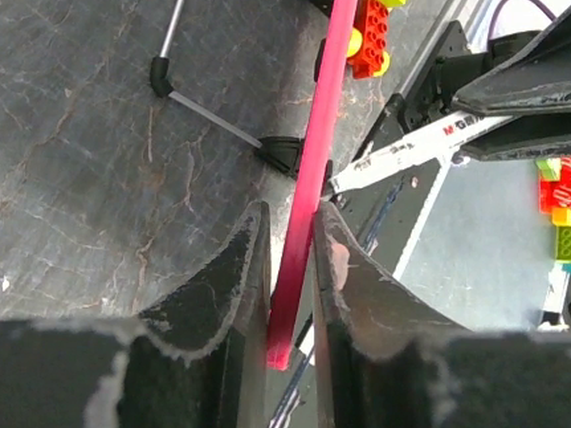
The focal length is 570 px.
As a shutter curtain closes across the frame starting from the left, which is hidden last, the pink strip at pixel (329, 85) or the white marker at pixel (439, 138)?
the white marker
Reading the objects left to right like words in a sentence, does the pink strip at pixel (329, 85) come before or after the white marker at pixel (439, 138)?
before
